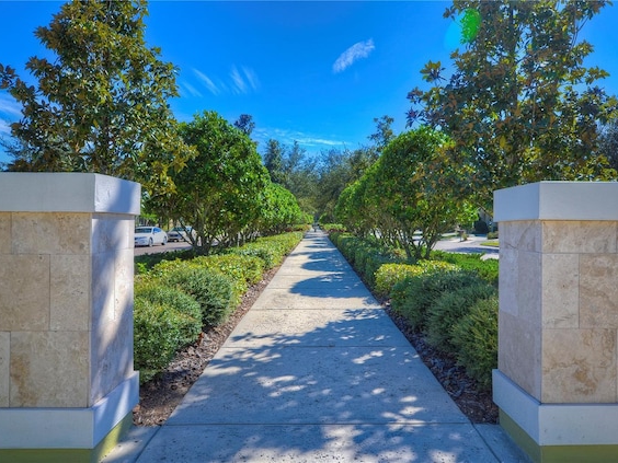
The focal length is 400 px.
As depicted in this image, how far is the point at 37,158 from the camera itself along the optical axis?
252 inches

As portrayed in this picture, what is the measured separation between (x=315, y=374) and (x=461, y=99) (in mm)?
3924

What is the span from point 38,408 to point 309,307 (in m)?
5.00

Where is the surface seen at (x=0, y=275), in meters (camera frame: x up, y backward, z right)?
(-0.27, -2.51, -1.91)

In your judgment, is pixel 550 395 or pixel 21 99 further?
pixel 21 99

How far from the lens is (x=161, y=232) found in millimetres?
29735

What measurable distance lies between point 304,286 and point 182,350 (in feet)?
16.5

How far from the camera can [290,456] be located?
2.64 metres

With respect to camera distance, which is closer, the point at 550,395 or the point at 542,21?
the point at 550,395

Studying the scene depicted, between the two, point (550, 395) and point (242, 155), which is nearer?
point (550, 395)

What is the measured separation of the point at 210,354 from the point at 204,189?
6.52 meters

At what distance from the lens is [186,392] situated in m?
3.67

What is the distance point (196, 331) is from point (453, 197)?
3.94 meters

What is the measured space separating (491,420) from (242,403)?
2034 millimetres

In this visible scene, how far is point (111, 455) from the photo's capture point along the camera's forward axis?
8.82ft

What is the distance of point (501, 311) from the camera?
3080mm

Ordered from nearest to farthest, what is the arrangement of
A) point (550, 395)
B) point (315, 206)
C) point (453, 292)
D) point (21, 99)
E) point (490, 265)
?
point (550, 395), point (453, 292), point (21, 99), point (490, 265), point (315, 206)

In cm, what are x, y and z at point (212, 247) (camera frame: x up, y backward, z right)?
(-57, -1400, -338)

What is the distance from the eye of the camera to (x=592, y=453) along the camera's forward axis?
8.11ft

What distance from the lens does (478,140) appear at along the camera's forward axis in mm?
5384

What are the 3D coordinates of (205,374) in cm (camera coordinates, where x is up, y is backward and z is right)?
(-145, -406, -105)

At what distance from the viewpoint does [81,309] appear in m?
2.51

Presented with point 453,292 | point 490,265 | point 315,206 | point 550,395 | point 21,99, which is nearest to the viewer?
point 550,395
